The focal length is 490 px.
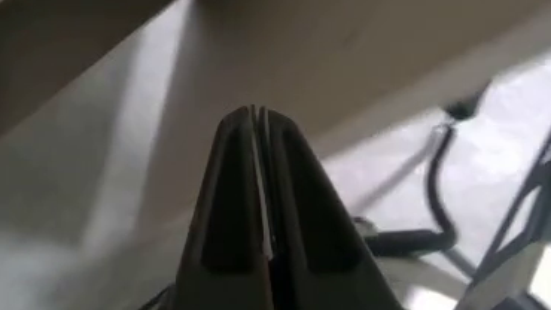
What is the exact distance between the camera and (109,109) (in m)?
0.735

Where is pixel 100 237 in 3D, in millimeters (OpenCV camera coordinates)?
(-257, 121, 690)

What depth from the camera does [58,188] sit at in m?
0.669

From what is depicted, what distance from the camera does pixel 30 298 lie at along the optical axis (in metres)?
0.617

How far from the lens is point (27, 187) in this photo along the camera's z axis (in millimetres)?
646

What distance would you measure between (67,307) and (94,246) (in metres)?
0.090

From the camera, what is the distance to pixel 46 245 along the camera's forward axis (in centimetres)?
64.6

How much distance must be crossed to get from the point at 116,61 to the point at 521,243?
60.9cm

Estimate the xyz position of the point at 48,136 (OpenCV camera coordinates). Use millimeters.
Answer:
(-329, -27, 673)

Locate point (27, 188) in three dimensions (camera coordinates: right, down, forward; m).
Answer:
(-0.346, 0.047, 0.645)

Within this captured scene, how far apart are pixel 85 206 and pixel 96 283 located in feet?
0.368

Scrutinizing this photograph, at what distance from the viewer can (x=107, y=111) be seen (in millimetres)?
733

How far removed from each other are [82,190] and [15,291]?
0.163 meters

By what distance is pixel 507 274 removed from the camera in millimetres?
427

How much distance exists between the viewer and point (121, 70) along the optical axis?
0.761 meters

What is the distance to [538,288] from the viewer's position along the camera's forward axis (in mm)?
404

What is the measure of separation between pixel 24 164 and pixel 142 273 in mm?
232
